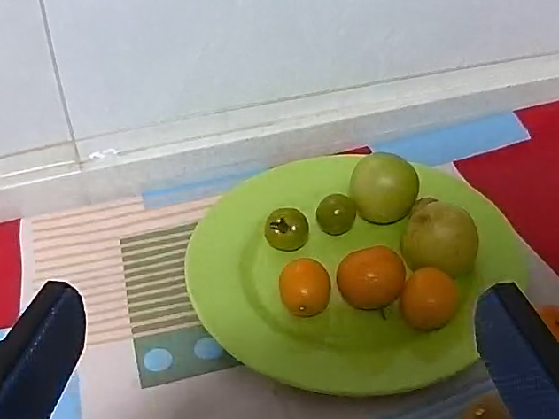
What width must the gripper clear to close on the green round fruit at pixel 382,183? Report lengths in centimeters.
Just about 4.8 cm.
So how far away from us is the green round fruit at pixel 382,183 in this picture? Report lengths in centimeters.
36.7 cm.
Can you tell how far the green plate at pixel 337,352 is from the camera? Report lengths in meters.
Estimated at 0.286 m.
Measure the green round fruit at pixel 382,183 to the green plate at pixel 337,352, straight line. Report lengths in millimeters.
About 125 mm, straight-line.
